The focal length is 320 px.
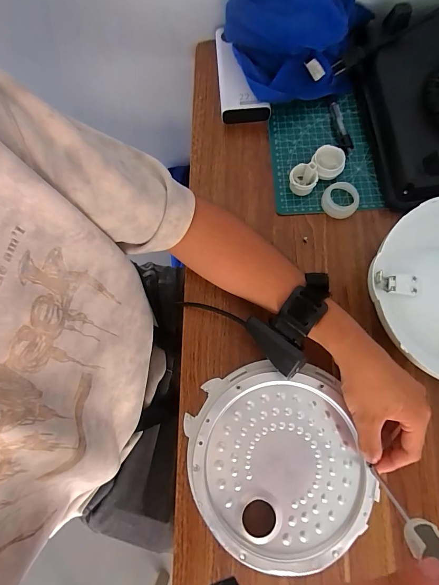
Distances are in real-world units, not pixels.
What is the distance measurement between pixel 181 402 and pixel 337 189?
327 mm

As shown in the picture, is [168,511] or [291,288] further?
[168,511]

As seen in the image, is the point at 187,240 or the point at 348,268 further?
the point at 348,268

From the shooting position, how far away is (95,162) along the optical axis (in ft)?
0.843

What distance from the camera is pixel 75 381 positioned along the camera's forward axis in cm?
31.2

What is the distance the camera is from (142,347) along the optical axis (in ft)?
1.284

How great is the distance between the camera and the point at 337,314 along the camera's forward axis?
0.293 metres

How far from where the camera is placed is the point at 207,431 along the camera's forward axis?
0.331m

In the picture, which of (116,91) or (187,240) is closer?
(187,240)

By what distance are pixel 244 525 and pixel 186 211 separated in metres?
0.313

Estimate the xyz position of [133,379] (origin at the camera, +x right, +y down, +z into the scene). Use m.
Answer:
(-0.103, 0.104, 0.387)

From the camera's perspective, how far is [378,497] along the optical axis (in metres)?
0.328

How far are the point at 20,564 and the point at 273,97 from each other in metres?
0.571

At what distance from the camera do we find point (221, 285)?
355 mm

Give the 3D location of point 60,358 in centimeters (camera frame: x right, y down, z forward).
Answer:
(-14.0, 5.8, 28.8)

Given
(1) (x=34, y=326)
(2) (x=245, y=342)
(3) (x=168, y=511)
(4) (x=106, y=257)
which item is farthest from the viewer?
(3) (x=168, y=511)

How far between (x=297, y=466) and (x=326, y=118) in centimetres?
43.8

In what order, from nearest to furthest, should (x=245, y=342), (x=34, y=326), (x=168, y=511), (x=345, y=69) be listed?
(x=34, y=326)
(x=245, y=342)
(x=345, y=69)
(x=168, y=511)

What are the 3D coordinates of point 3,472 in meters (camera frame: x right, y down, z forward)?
(-0.163, 0.136, 0.248)

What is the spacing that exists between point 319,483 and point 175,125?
2.321 feet

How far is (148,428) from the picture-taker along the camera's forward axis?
1.548 ft

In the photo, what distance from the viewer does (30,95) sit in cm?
22.1

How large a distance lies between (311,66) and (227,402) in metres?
0.438
